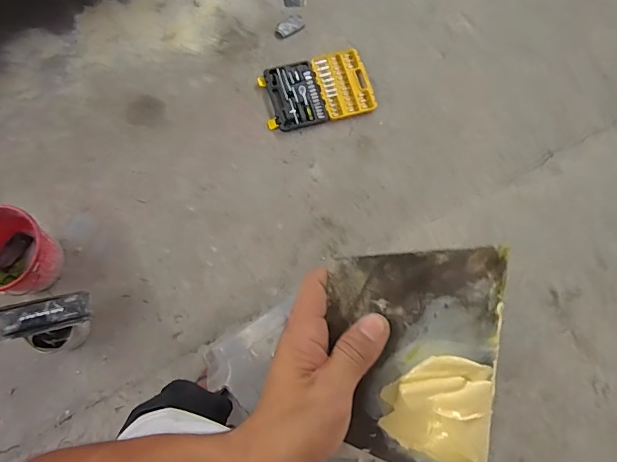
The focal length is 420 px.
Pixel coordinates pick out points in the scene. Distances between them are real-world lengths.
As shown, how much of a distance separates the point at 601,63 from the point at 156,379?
6.971 feet

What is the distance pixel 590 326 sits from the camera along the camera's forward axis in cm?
162.6

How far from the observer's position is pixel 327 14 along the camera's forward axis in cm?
188.3

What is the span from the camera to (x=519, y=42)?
6.340ft

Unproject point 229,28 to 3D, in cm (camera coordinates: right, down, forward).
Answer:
(-34.4, -86.3, 181.1)

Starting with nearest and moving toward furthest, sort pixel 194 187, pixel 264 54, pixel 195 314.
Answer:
pixel 195 314
pixel 194 187
pixel 264 54

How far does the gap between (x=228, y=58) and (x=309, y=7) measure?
16.87 inches

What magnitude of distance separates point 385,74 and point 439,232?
0.69 meters

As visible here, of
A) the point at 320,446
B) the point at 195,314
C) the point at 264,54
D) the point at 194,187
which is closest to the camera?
the point at 320,446

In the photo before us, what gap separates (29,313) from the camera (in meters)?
1.17

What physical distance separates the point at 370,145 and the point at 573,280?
0.89 meters

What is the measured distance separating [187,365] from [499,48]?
178.6 centimetres

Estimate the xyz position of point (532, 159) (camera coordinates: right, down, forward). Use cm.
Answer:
(86.4, -27.8, 183.4)

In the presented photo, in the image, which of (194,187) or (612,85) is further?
(612,85)

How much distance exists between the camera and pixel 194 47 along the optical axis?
68.60 inches

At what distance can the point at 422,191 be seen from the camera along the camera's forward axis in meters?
1.75

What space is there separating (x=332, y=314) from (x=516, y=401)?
1.45 metres

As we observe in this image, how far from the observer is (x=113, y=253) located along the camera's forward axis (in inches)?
58.74

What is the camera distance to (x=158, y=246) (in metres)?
1.44

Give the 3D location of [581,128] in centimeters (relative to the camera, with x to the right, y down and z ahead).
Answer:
(107.4, -40.6, 190.2)

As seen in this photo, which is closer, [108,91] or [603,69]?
[108,91]

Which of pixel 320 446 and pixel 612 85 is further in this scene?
pixel 612 85

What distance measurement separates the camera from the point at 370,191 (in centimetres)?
172.2
